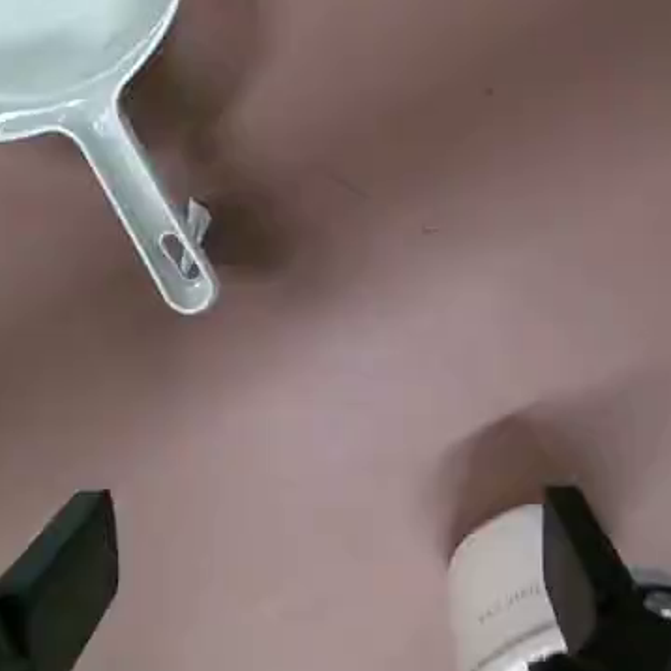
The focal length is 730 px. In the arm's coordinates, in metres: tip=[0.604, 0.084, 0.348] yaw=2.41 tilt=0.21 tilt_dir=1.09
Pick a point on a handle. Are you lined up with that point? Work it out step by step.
Handle: at (167, 235)
Where the gripper would land: (336, 156)
Offset right in the image ~ -0.099 m
Offset up in the image ~ -0.031 m
Image right, in the arm's axes = (cos(yaw), sin(yaw)) = (cos(2.41), sin(2.41)) = (-0.744, 0.668)
Image up, in the arm's axes = (-sin(yaw), cos(yaw)) = (-0.668, -0.744)
Move = offset right * image right + offset up * image up = -0.099 * (-0.744, 0.668) + (-0.031) * (-0.668, -0.744) = (0.094, -0.043) m
Goal = tip + move = (0.604, 0.084) + (0.094, -0.043) = (0.698, 0.041) m
Distance to move = sqrt(0.094**2 + (-0.043)**2) = 0.103 m
Lined up (within 0.02 m)? 0.103 >= 0.02, so no
